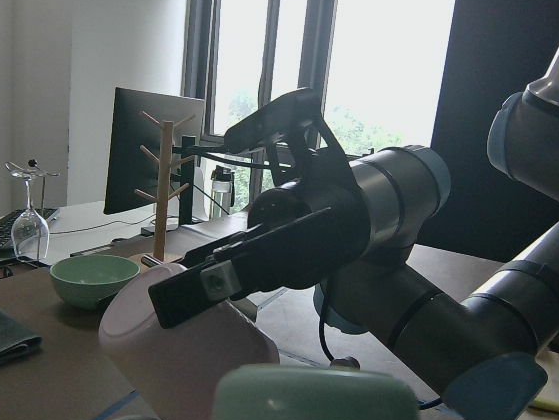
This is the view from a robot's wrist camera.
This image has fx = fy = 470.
| pixel (460,280) camera range | 109.0 cm |
| nearer to lens (pixel (553,324) / pixel (40,220)) | Pixel (553,324) |
| pixel (408,303) depth (from camera) | 40.3 cm |
